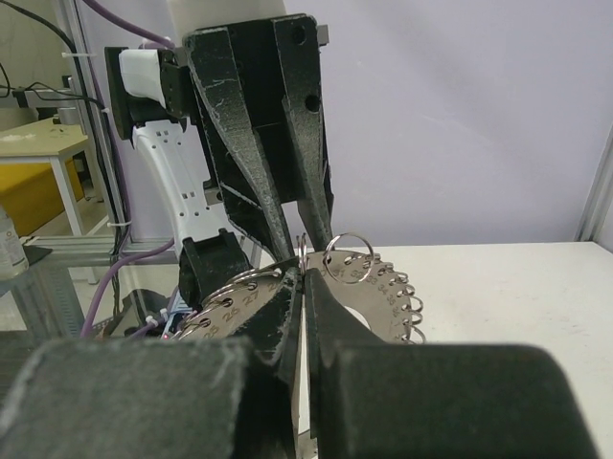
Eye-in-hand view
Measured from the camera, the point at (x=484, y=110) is 28.1 in away.
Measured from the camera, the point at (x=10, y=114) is 95.2 in away.
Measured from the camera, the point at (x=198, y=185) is 19.5 in away.
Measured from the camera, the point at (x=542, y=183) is 30.8 in away.
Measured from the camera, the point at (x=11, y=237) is 25.3 in away.
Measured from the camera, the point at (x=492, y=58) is 26.5 in away.
